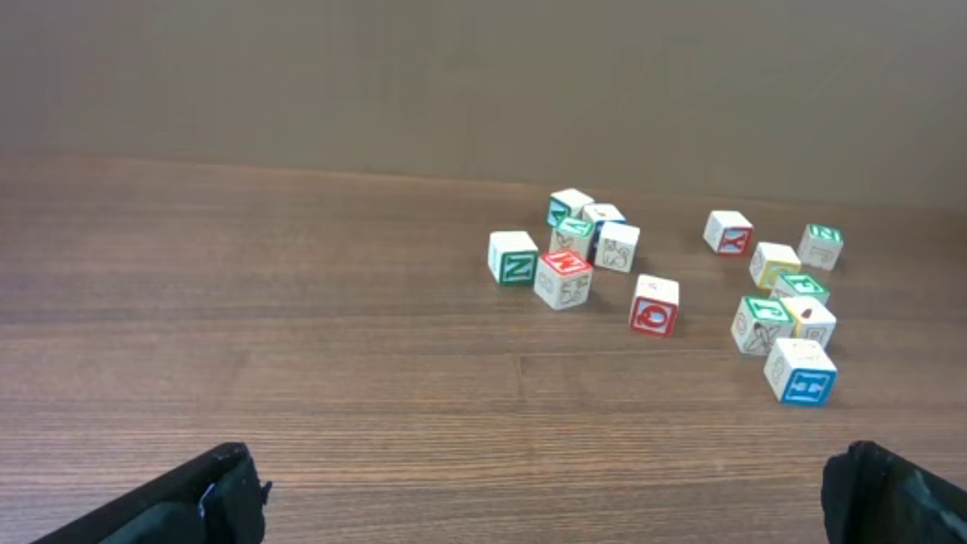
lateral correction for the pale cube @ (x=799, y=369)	Right.
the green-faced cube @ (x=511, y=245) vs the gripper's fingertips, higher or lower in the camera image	Higher.
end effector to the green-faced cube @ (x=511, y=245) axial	33.9 centimetres.
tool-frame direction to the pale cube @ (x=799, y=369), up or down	Down.
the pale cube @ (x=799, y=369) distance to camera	36.8 centimetres.
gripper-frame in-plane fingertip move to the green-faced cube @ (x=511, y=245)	3.1 centimetres to the left / 11.4 centimetres down.
